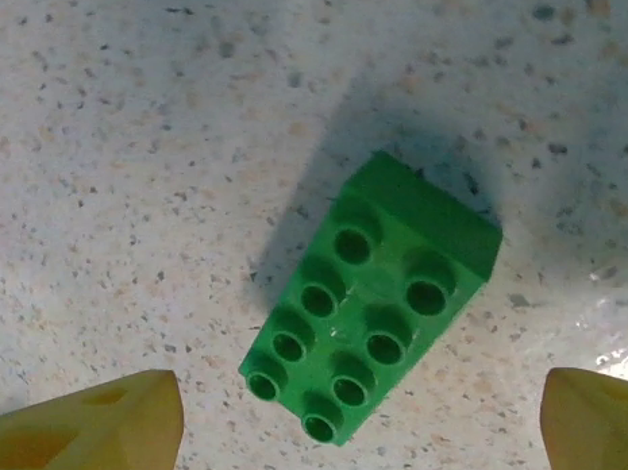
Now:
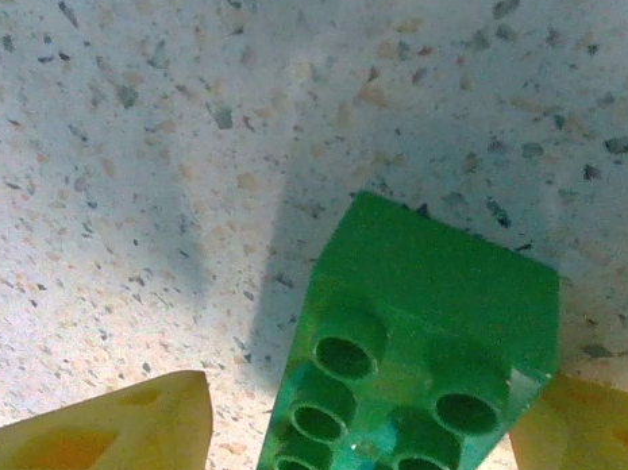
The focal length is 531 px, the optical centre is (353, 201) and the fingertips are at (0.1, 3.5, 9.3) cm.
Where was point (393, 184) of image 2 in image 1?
[403, 149]
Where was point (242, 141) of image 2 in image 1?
[302, 98]
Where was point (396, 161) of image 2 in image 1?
[409, 133]
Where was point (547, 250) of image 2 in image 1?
[499, 216]
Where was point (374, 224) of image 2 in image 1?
[386, 171]
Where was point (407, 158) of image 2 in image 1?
[417, 132]
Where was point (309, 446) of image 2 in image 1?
[304, 324]
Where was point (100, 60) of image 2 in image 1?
[215, 19]
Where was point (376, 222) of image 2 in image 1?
[387, 170]
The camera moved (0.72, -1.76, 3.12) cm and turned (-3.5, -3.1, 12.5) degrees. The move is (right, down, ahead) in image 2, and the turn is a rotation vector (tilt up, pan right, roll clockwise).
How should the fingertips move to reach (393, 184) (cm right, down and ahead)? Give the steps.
Same point in image 1: (403, 149)
Lens distortion: small
Without the rotation = (403, 149) rotated by (3.5, 3.1, -12.5) degrees = (416, 103)
Parallax in y = 103 - 184 = -81 px
Pixels from centre = 103 - 201 = -98 px
Depth = (focal length · move down - pixels from centre · move ahead) / parallax = (531 · (-1.76) - (-98) · 3.12) / (-81) = (-934.56 - (-305.76)) / (-81) = -628.8 / (-81) = 7.8 cm
Right of the camera = (x - centre x) · depth / focal length = (393 - 353) · 7.8 / 531 = 0.6 cm
Down from the camera = (y - centre y) · depth / focal length = (184 - 201) · 7.8 / 531 = -0.2 cm
From the fingertips = (right, down, depth) - fingertips = (0.6, -0.2, 7.8) - (0.1, 3.5, 9.3) = (0.5, -3.7, -1.5) cm
Between the fingers? no
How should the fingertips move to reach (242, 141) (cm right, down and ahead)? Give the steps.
Same point in image 1: (302, 98)
Lens distortion: small
Without the rotation = (302, 98) rotated by (3.5, 3.1, -12.5) degrees = (305, 75)
Parallax in y = 75 - 141 = -66 px
Pixels from centre = 75 - 201 = -126 px
Depth = (focal length · move down - pixels from centre · move ahead) / parallax = (531 · (-1.76) - (-126) · 3.12) / (-66) = (-934.56 - (-393.12)) / (-66) = -541.44 / (-66) = 8.2 cm
Right of the camera = (x - centre x) · depth / focal length = (242 - 353) · 8.2 / 531 = -1.7 cm
Down from the camera = (y - centre y) · depth / focal length = (141 - 201) · 8.2 / 531 = -0.9 cm
From the fingertips = (right, down, depth) - fingertips = (-1.7, -0.9, 8.2) - (0.1, 3.5, 9.3) = (-1.8, -4.4, -1.1) cm
Between the fingers? no
